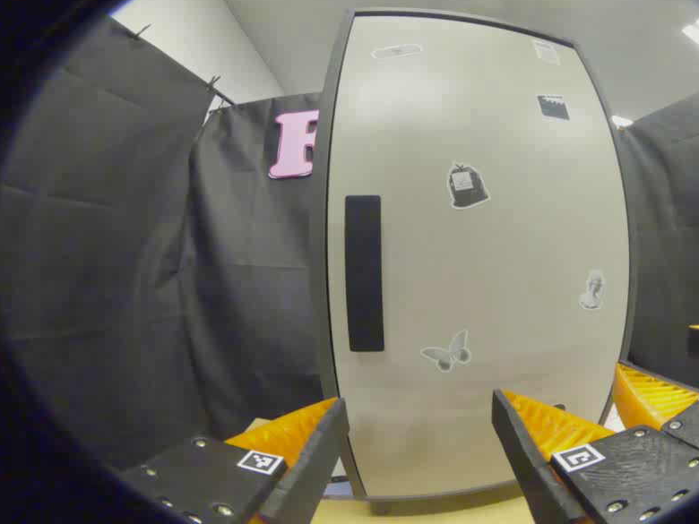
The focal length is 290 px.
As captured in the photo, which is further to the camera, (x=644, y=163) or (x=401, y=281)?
(x=644, y=163)

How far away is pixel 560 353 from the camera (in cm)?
24.1

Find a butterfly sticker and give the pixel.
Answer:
(450,355)

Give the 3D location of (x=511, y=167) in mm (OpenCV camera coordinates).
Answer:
(162, -111, 244)

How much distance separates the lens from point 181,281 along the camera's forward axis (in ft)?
3.005

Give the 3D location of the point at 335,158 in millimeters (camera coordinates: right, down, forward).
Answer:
(-18, -117, 272)

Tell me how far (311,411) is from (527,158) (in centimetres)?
31.7

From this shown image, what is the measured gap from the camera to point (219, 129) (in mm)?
1029

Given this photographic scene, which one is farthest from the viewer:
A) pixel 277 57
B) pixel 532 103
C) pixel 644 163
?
pixel 277 57

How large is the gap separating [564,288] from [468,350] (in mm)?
129

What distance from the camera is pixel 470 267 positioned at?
25.4cm

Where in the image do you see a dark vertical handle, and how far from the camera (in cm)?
[364,273], 23.8 cm

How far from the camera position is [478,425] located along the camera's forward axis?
259mm

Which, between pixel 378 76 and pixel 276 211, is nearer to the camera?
pixel 378 76

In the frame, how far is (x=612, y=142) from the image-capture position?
218 millimetres

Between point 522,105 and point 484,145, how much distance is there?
90 mm

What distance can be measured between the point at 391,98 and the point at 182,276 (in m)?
0.965

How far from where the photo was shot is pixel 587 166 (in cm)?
22.8

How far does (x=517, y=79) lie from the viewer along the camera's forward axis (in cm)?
23.8

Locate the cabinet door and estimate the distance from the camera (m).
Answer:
(476, 253), 0.253 m
